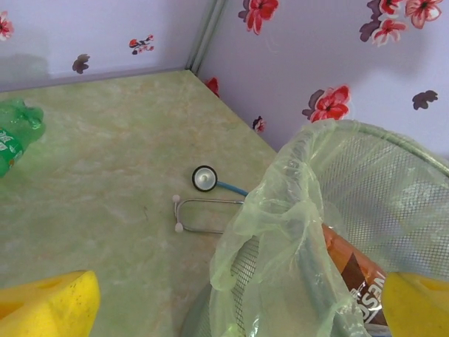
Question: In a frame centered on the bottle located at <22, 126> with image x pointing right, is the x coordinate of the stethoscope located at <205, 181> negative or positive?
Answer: Positive.

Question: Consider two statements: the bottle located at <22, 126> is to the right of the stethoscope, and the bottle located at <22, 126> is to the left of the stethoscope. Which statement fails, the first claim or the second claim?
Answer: The first claim.

